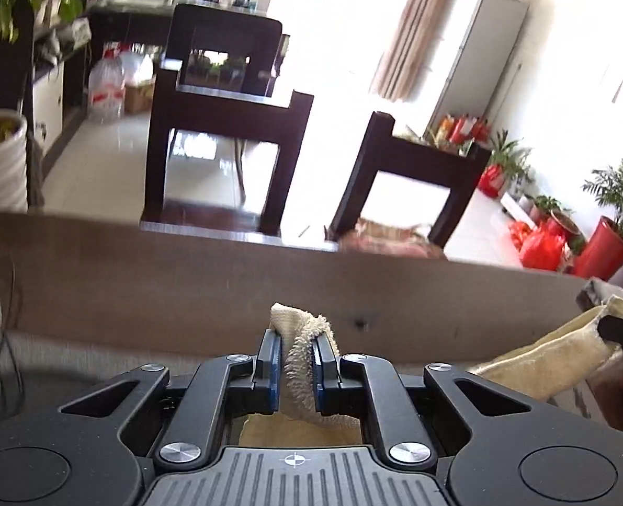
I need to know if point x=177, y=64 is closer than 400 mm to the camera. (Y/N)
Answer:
N
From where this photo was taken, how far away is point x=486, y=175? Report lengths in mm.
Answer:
2764
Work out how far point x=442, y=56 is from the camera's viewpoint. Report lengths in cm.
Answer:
299.9
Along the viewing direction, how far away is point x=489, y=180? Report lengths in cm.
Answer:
275.3
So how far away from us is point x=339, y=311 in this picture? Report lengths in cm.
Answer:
50.7
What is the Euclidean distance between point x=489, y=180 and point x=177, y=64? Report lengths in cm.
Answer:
255.1
